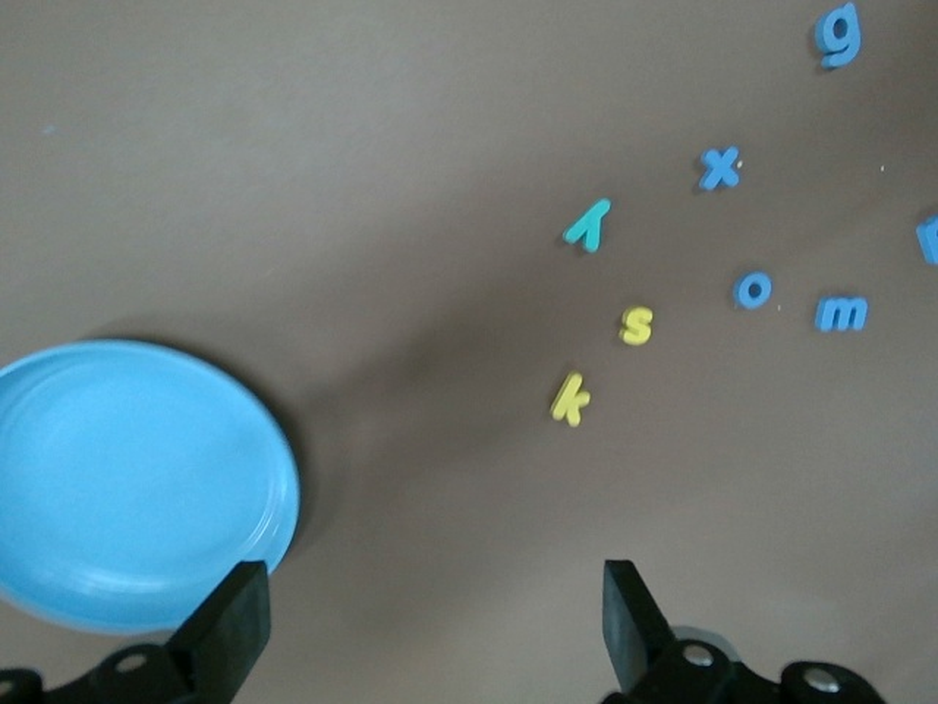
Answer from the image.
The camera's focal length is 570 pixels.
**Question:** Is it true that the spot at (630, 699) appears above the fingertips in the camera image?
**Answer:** no

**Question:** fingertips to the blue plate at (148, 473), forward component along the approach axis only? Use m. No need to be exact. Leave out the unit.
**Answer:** 0.19

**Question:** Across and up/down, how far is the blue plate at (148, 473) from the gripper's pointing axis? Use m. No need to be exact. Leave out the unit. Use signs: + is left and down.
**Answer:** (0.19, 0.03)

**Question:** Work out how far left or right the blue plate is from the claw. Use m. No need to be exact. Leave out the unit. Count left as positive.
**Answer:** 0.19

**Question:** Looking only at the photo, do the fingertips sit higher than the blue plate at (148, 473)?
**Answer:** no

